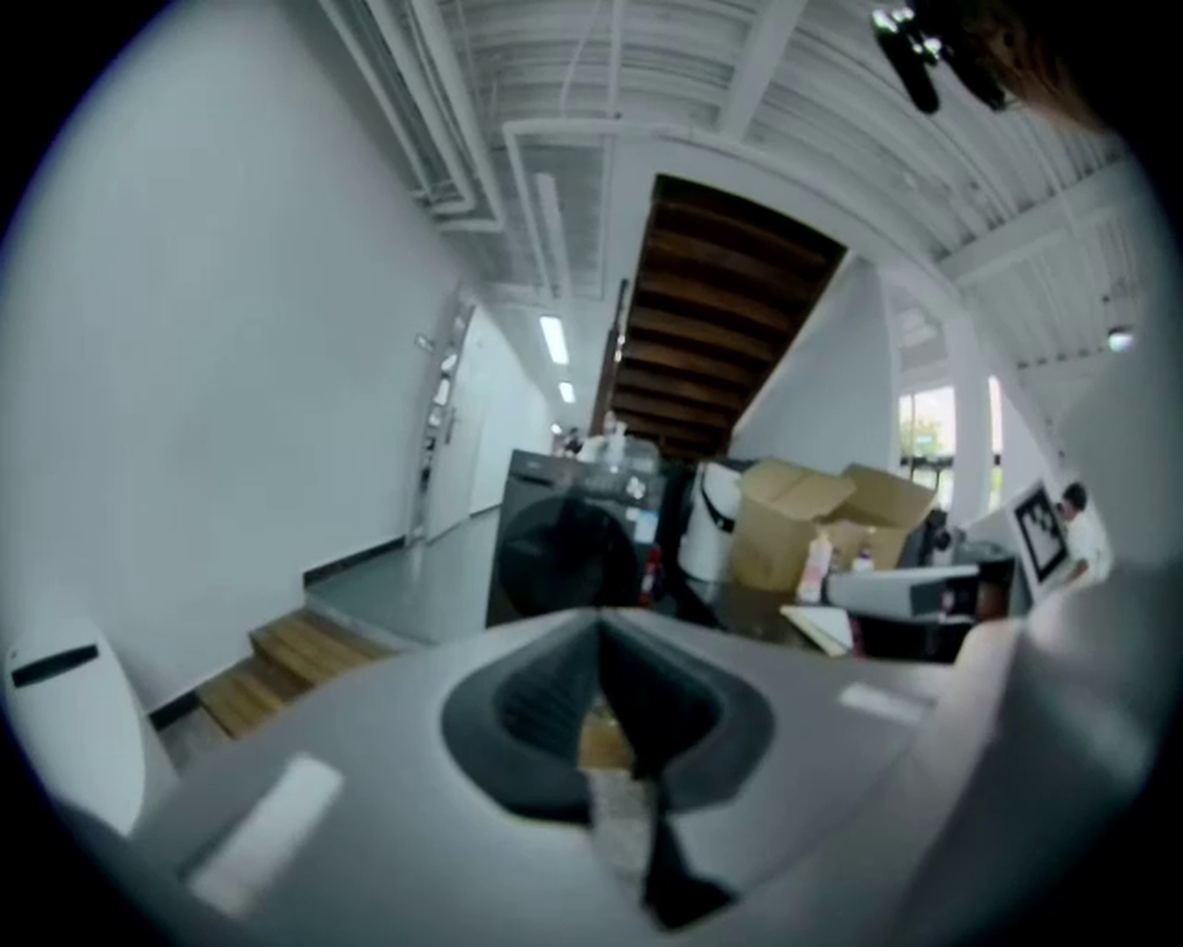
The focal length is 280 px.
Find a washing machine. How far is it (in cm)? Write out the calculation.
Location: (577, 531)
Edge pixels: (497, 537), (650, 554)
Size in pixels = sqrt((650 - 497)**2 + (554 - 537)**2) = 154 px
Real size ~ 57.1 cm
Depth = focal length * real size / size in pixels = 280 * 57.1 / 154 = 103.8 cm
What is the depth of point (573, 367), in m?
4.060
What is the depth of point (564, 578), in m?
0.980
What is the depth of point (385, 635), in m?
0.965
